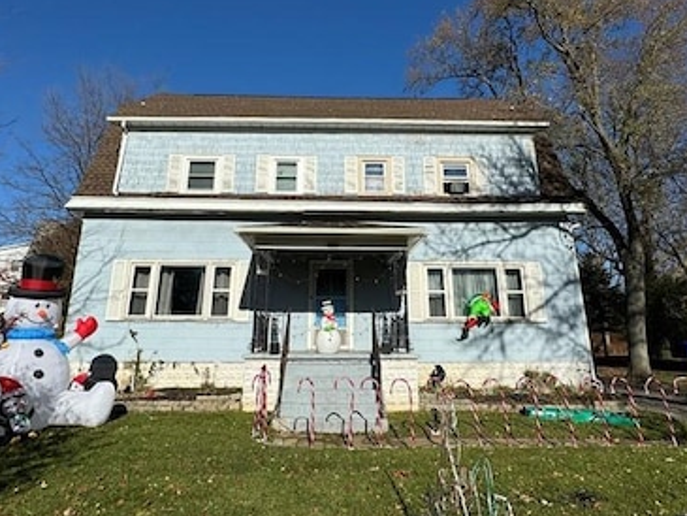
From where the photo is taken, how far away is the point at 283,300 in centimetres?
1374

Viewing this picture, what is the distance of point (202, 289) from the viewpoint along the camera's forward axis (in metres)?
13.6

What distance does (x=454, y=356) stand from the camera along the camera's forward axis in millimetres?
13605

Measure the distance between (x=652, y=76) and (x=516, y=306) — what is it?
925 cm

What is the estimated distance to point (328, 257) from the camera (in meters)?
13.7

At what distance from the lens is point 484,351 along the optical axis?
1367 cm

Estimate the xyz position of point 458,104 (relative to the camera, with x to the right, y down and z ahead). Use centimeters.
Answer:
(407, -552, 1752)

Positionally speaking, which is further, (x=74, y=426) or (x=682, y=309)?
(x=682, y=309)

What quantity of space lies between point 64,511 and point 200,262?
792 centimetres

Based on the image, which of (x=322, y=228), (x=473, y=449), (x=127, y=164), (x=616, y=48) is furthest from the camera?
(x=616, y=48)

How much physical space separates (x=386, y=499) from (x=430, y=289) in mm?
7852

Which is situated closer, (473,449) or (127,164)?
(473,449)

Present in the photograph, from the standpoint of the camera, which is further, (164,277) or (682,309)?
(682,309)

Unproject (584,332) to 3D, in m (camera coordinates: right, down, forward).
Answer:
(6.39, 1.85, 14.03)

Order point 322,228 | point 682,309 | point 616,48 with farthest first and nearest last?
point 682,309
point 616,48
point 322,228

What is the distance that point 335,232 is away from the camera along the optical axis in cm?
1203

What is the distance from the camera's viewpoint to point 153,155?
568 inches

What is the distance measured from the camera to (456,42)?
2235 cm

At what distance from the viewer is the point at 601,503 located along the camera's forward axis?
6.45 meters

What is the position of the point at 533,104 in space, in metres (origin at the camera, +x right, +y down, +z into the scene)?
(6.29, -5.15, 16.35)

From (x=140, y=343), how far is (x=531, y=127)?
40.8 ft

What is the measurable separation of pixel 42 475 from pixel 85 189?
839cm

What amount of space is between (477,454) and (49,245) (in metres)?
22.9
